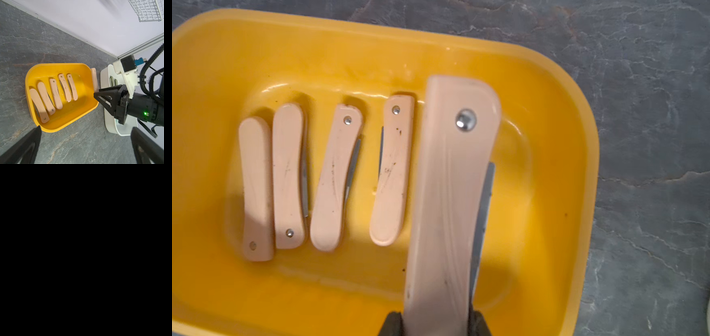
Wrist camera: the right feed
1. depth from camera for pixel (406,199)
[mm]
Depth: 199 mm.
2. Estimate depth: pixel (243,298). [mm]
Its depth is about 168 mm.
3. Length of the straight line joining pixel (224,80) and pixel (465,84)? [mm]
About 191 mm.
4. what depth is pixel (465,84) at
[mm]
80 mm.
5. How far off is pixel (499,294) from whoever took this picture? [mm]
About 191 mm.
